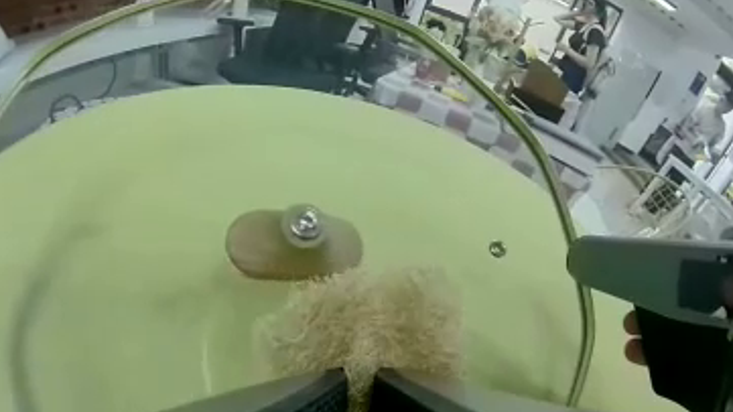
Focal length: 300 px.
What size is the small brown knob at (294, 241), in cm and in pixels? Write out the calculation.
Actual size ≈ 7.1 cm
Edge pixels: (226, 241), (360, 241)
Apparent size = 360 - 226 = 134 px
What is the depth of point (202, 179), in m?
0.21
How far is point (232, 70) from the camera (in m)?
1.24
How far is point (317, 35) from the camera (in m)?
1.49
